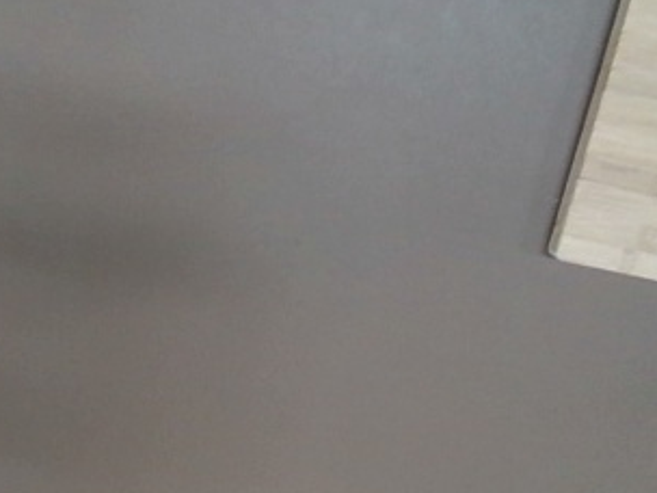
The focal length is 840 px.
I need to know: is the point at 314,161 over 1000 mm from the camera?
no
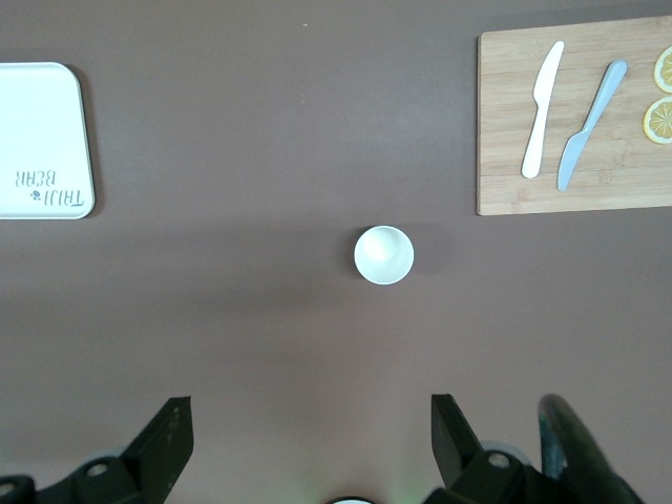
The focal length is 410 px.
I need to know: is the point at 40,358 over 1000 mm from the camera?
no
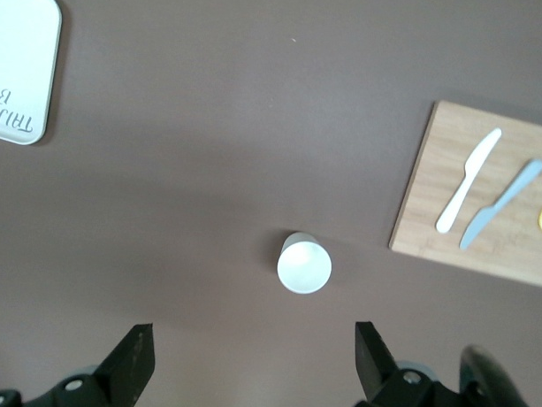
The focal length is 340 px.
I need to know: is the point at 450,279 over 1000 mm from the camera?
no
